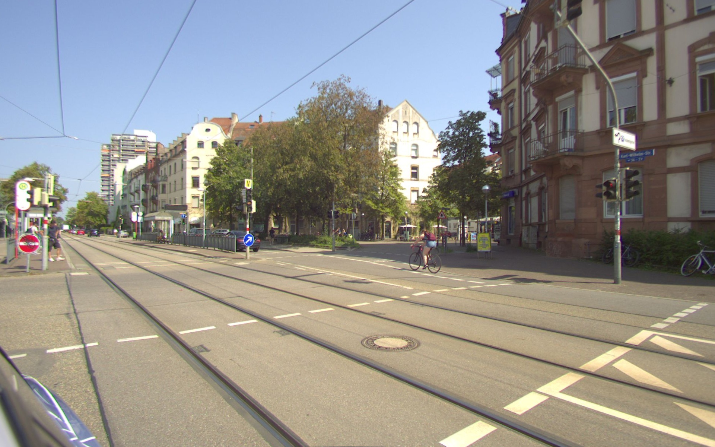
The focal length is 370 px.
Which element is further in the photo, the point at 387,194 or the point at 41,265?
the point at 387,194

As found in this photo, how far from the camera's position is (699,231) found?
11449 millimetres

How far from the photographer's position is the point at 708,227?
44.1ft

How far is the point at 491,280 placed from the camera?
475 inches

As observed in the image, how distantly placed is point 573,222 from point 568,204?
99 cm

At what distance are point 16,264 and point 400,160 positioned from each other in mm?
47314

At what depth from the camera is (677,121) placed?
14082 mm

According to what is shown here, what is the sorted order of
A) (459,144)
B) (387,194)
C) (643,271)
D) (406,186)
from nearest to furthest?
(643,271) → (459,144) → (387,194) → (406,186)

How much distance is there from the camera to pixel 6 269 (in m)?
13.9

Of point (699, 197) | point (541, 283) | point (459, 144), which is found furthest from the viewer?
point (459, 144)

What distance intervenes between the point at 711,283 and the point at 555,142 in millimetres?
9544

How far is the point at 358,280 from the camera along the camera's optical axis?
35.2ft

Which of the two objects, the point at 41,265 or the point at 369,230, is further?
the point at 369,230

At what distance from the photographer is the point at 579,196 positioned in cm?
1665

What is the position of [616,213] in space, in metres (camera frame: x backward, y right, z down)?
(-16.07, 11.45, -0.37)

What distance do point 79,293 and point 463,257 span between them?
17.2m

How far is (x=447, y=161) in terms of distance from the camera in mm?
30295

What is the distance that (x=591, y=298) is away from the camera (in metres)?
8.61

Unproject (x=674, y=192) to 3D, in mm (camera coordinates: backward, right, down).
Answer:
(-14159, 12291, -1125)

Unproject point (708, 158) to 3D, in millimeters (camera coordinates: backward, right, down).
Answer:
(-13443, 12901, -2224)

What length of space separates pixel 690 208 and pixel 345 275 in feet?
42.9

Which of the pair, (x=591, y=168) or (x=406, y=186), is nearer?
(x=591, y=168)

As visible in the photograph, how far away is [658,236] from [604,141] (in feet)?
15.3
